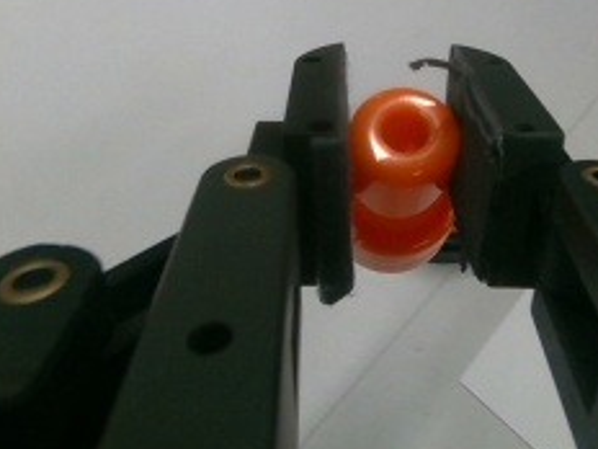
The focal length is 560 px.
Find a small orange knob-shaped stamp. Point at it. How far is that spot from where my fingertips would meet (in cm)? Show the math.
Where the fingertips would meet: at (383, 123), depth: about 10.8 cm
Small orange knob-shaped stamp: at (405, 135), depth: about 10.4 cm
Ahead = object depth - fingertip depth = 10.4 - 10.8 = -0.4 cm
Right of the fingertips: about 0.4 cm
Down from the fingertips: about 0.2 cm
Straight-line distance = sqrt(ahead^2 + right^2 + down^2) = sqrt((-0.4)^2 + 0.4^2 + 0.2^2) = 0.6 cm
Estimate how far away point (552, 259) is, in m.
0.080
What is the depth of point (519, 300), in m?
0.205
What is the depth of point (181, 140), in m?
0.224
